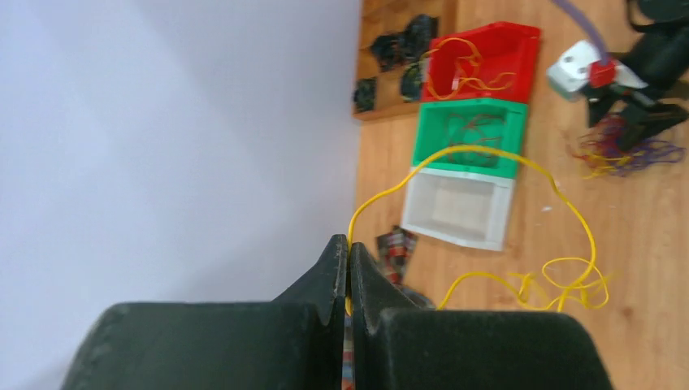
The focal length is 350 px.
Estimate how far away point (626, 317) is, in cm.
46.3
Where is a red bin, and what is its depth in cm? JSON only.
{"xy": [505, 41], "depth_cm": 58.7}
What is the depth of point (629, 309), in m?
0.462
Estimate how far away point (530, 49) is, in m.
0.555
